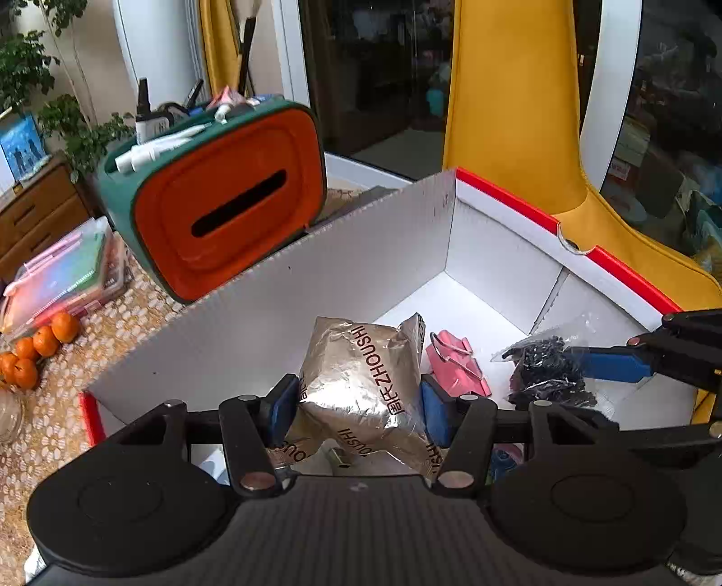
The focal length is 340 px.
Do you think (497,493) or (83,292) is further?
(83,292)

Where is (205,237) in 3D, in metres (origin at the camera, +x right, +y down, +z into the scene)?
(-0.122, -0.051, 0.251)

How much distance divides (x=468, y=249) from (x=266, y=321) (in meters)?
0.169

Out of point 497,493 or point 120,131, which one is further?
point 120,131

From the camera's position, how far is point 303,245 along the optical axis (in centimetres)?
18.1

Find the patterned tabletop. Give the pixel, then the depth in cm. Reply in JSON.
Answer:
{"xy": [149, 302], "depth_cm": 30.9}

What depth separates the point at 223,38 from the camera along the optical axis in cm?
90.5

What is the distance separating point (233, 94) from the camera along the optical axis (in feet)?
0.888

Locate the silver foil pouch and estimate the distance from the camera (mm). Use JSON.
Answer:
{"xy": [366, 388], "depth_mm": 130}

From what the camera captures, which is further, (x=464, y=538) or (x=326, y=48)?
(x=326, y=48)

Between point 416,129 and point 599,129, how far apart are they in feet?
4.452

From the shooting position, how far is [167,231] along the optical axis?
0.218 meters

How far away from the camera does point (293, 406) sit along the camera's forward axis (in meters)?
0.127

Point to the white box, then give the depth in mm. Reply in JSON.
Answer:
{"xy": [497, 239], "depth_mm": 232}

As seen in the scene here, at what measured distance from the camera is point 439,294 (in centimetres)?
28.9

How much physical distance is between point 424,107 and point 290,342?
2077mm

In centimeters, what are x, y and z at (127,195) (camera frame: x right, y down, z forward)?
(-15.9, -7.3, 18.7)

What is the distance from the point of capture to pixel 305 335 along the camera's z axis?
223mm

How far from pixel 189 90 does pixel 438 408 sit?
1459 millimetres

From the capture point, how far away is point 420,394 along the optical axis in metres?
0.133
